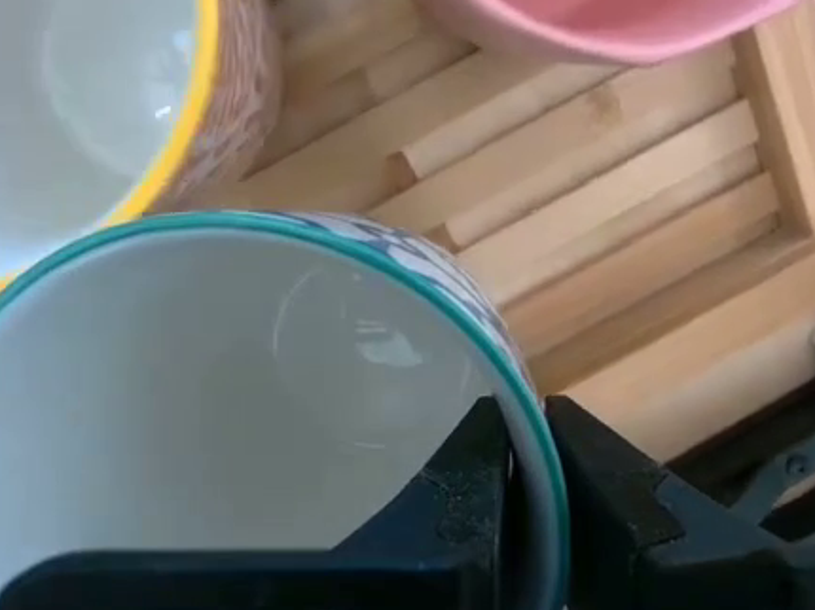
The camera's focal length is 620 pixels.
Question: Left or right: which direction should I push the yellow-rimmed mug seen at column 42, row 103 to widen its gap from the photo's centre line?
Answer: left

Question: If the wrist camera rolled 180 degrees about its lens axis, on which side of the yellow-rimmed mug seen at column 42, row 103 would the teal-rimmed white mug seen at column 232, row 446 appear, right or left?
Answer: left

